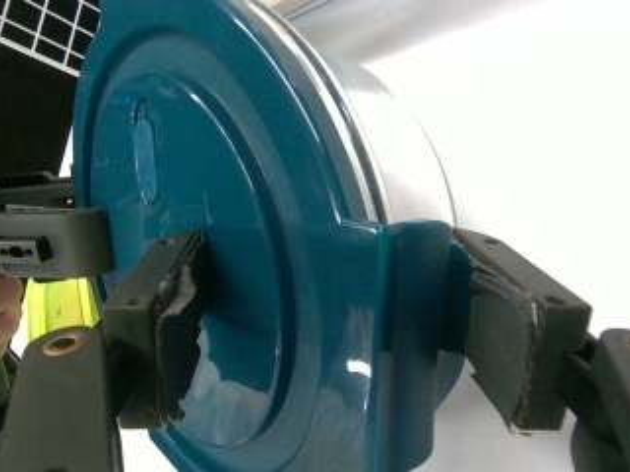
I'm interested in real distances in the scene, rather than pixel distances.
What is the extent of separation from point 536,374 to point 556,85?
112mm

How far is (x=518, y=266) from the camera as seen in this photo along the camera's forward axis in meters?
0.080

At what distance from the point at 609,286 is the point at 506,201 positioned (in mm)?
39

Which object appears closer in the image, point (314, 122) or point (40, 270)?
point (314, 122)

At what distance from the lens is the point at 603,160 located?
13.0cm

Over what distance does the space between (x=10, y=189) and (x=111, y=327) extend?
0.167 meters

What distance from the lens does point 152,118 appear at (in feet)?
0.343

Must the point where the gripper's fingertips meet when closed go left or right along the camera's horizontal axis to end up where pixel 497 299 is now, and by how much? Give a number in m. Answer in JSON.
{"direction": "right", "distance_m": 0.030}

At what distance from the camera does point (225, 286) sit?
0.300ft

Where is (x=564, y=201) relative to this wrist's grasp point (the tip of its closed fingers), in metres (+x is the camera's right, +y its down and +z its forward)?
(0.074, -0.019, 0.022)

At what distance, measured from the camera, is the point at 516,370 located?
0.234ft

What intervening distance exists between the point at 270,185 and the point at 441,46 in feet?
0.439

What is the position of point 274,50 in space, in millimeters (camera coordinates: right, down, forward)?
(-7, -32, 73)

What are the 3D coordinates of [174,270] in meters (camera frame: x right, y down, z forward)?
(-0.027, 0.007, 0.079)

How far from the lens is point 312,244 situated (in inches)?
2.86

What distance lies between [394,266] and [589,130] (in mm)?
107

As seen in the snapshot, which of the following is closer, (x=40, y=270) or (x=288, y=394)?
(x=288, y=394)

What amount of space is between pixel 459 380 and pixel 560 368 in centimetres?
7.9

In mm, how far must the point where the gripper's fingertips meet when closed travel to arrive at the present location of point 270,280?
35

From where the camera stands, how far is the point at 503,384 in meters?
0.075

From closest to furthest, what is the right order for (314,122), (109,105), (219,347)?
(314,122)
(219,347)
(109,105)

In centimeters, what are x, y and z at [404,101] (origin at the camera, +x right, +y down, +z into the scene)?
(3.7, -5.7, 18.3)

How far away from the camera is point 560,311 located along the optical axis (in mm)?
67

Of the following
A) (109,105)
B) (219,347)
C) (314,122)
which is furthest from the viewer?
(109,105)

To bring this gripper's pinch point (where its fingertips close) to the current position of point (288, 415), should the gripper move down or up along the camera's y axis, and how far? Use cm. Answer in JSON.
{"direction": "down", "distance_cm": 2.8}

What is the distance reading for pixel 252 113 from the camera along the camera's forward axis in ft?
0.255

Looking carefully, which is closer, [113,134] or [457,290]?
[457,290]
